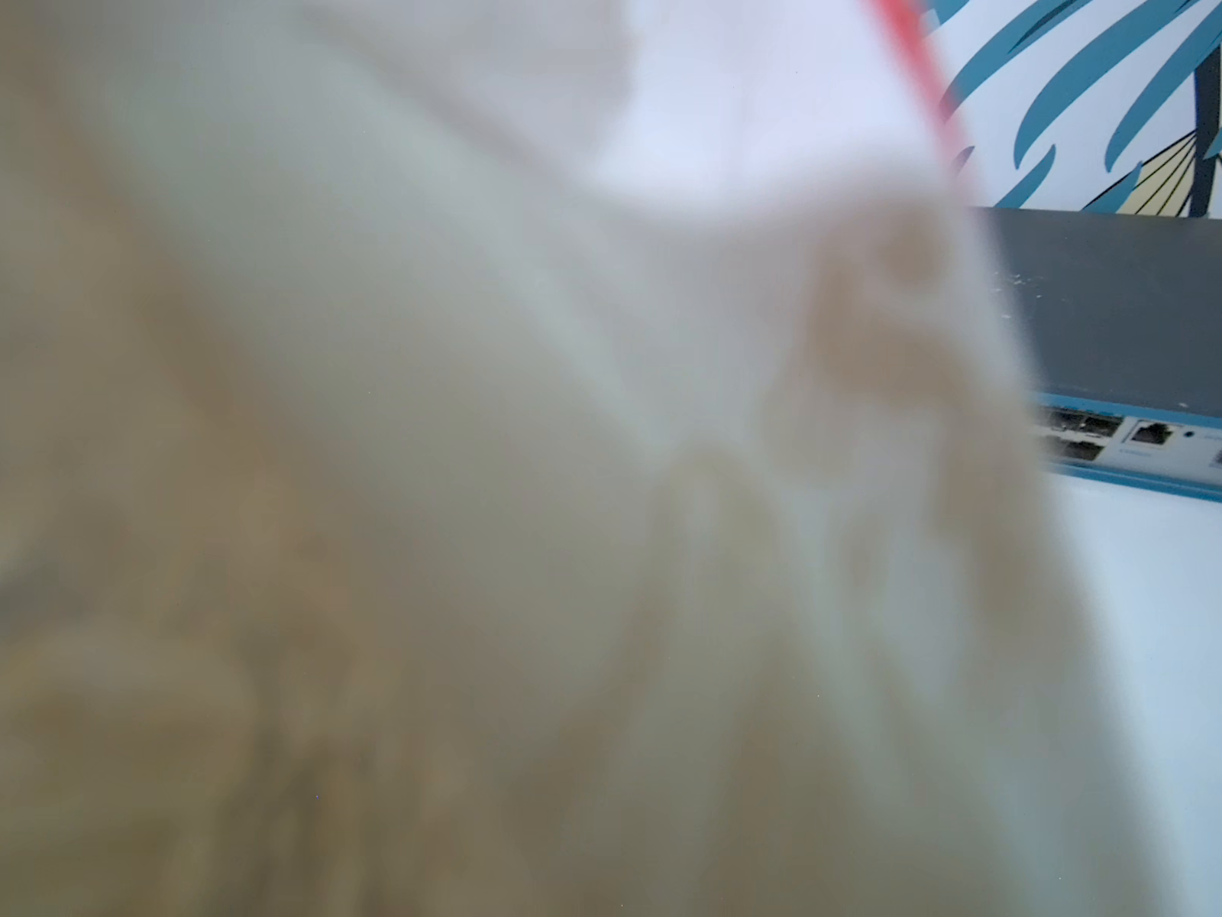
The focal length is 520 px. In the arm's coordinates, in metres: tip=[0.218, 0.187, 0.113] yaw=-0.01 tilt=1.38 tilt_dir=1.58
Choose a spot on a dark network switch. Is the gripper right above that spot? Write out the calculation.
Dark network switch: pixel (1147, 335)
Spot straight below the gripper: (575, 858)
Error right in the picture ≈ 0.327 m
Error up in the picture ≈ 0.226 m
Picture right, in the arm's axes = (cos(yaw), sin(yaw)) = (cos(-0.01), sin(-0.01)) = (1.000, -0.010)
Picture up, in the arm's axes = (-sin(yaw), cos(yaw)) = (0.010, 1.000)
Move = error right · picture right + error up · picture up = 0.327 · (1.000, -0.010) + 0.226 · (0.010, 1.000) = (0.329, 0.223) m
New position = tip + move = (0.218, 0.187) + (0.329, 0.223) = (0.547, 0.410) m
Length of the move = √(0.329² + 0.223²) = 0.397 m
Lined up (within 0.02 m)? 0.397 ≥ 0.02, so no
